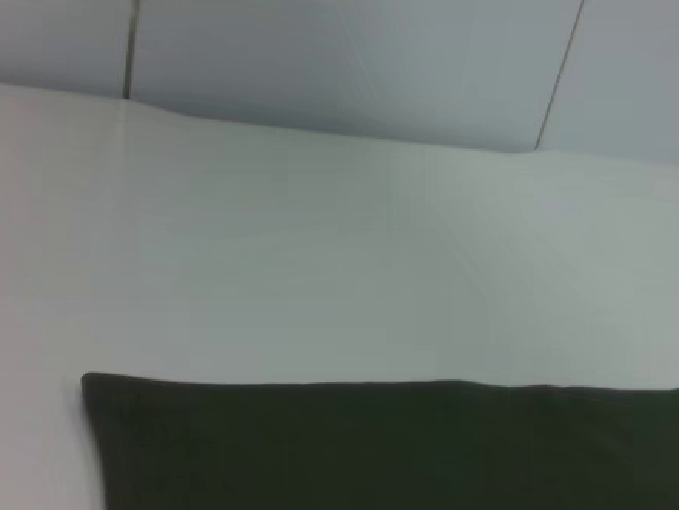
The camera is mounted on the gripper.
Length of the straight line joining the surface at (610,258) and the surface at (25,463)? The straight-line distance between the surface at (610,258) and the surface at (25,463) is 44.5 cm.
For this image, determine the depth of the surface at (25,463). The distance between the lens and the surface at (25,463) is 36.1 cm.
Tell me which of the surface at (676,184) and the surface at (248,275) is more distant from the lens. In terms of distance to the camera, between the surface at (676,184) and the surface at (248,275) the larger belongs to the surface at (676,184).
